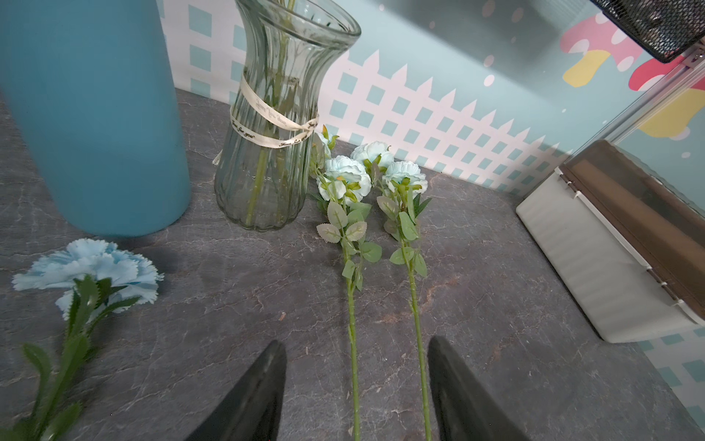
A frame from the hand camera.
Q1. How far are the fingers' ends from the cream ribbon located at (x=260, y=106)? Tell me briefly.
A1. The cream ribbon located at (x=260, y=106) lies roughly 17.9cm from the fingertips.

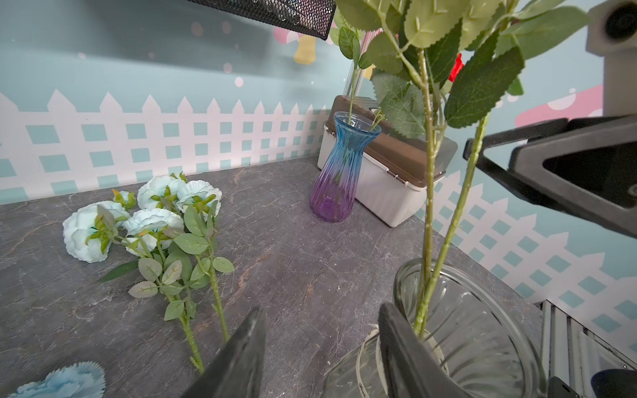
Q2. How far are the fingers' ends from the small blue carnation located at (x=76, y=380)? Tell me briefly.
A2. The small blue carnation located at (x=76, y=380) lies roughly 27.9cm from the fingertips.

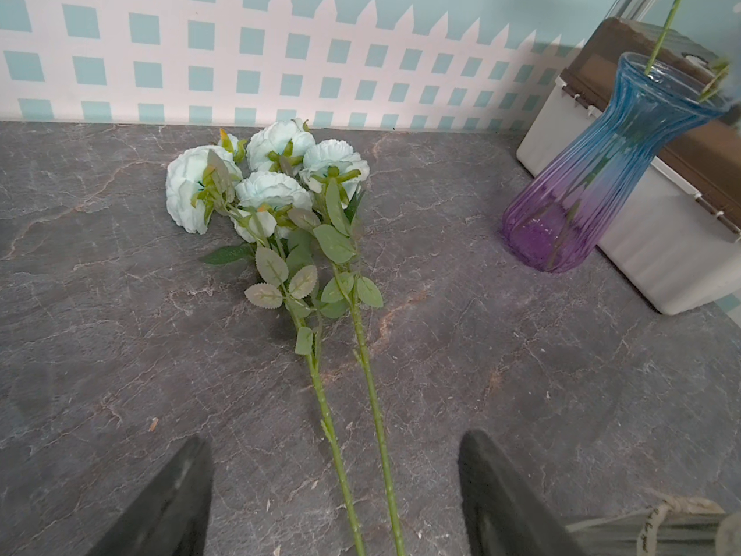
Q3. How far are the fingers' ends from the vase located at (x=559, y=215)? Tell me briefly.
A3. The vase located at (x=559, y=215) lies roughly 43.9cm from the fingertips.

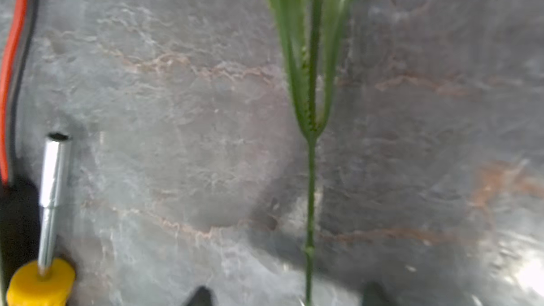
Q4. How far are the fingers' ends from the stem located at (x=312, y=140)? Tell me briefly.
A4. The stem located at (x=312, y=140) lies roughly 4.9cm from the fingertips.

